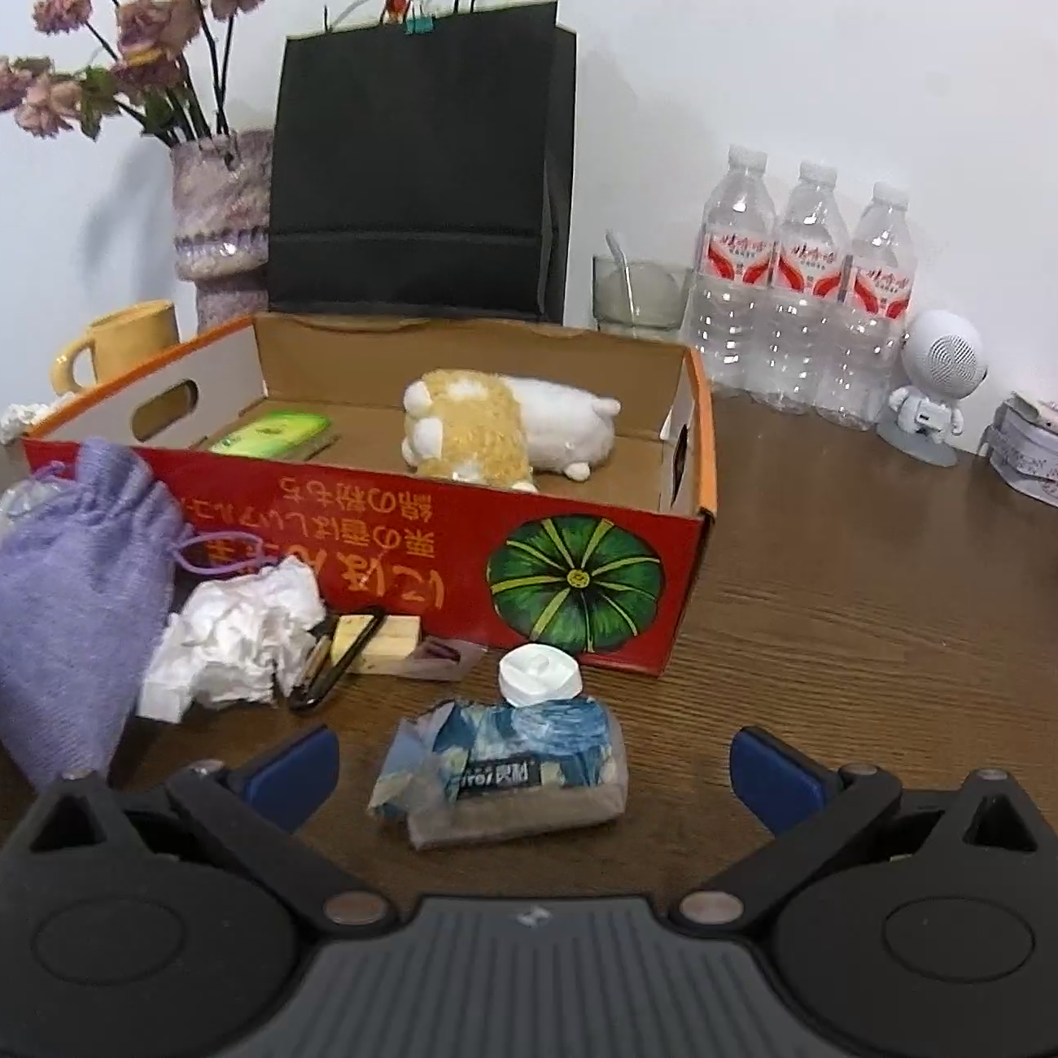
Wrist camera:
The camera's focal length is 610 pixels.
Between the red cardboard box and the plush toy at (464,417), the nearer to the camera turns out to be the red cardboard box.
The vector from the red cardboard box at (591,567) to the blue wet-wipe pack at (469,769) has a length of 7.6cm.
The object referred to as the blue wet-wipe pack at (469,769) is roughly 7.2cm long.
